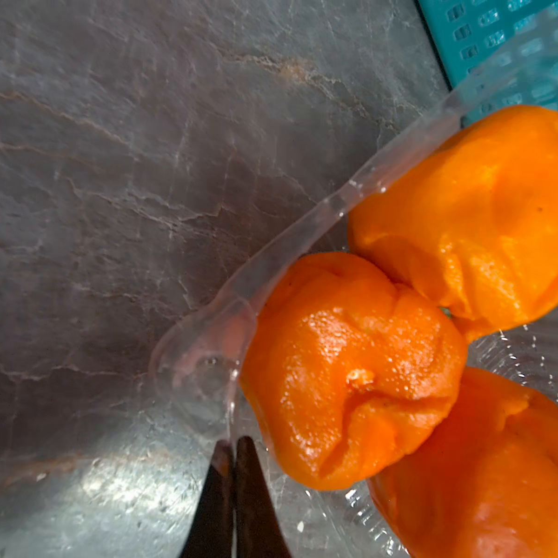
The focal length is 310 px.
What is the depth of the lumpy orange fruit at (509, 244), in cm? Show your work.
Real size ≈ 6.0 cm
Opposite edges: (440, 148), (554, 307)
Size in the image = √((554 - 440)² + (307 - 148)²) = 196 px
Distance from the camera = focal length × real size / size in the image = 310 × 6.0 / 196 = 9.5 cm
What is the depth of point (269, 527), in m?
0.063
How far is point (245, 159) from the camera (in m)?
0.137
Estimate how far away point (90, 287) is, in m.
0.111
